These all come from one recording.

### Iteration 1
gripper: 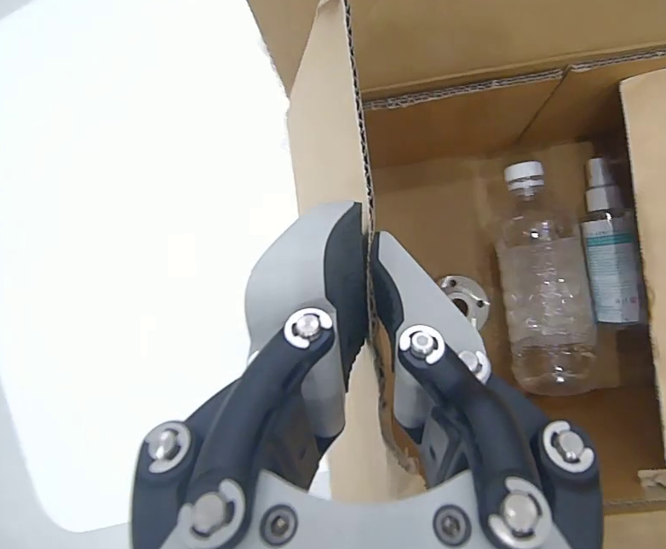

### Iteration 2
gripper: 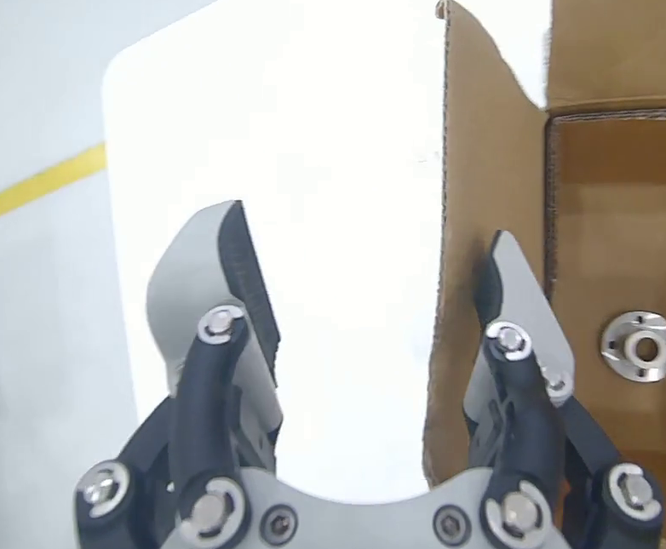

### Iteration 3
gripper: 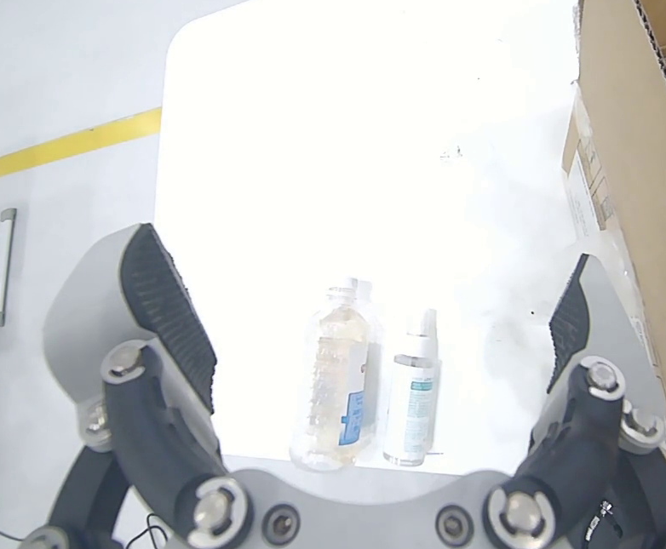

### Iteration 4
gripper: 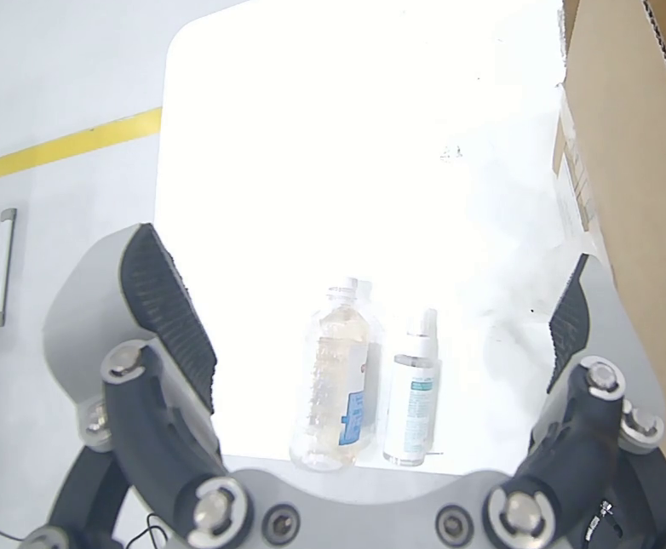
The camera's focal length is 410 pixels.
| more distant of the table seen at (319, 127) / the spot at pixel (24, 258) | The spot at pixel (24, 258). |
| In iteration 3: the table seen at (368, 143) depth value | 0.427 meters. |
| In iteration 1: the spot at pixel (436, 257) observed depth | 0.323 meters. |
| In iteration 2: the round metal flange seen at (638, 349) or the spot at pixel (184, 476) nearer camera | The spot at pixel (184, 476). |
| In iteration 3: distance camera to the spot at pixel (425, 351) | 0.381 meters. |
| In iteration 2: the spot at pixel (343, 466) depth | 0.401 meters. |
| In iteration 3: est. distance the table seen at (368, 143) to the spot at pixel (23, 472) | 1.830 meters. |
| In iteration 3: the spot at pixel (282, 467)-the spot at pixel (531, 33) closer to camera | The spot at pixel (531, 33). |
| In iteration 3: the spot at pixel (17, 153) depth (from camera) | 1.740 meters. |
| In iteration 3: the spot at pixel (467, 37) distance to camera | 0.375 meters. |
